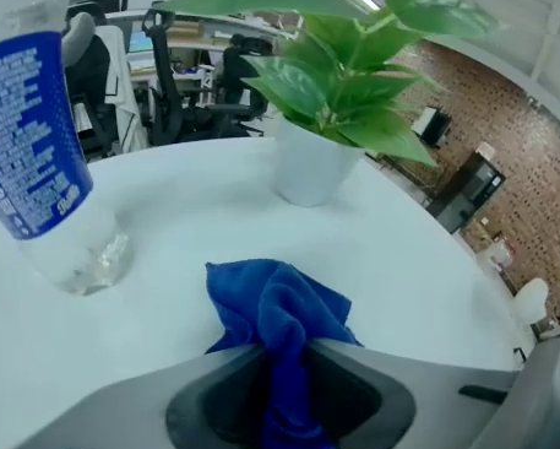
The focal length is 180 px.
What's the distance from my viewpoint to the spot at pixel <297, 125> (inches)? A rough figure will do. Write numbers in words. Six inches.
Can you tell me which is farther away, the spot at pixel <392, 107> or the tabletop seen at <436, 291>? It may not be in the frame, in which case answer "N/A". The tabletop seen at <436, 291>.
Along the viewing direction, how far away is the spot at pixel <398, 253> (inches)? A rough figure will do. Write numbers in words. Eight inches.
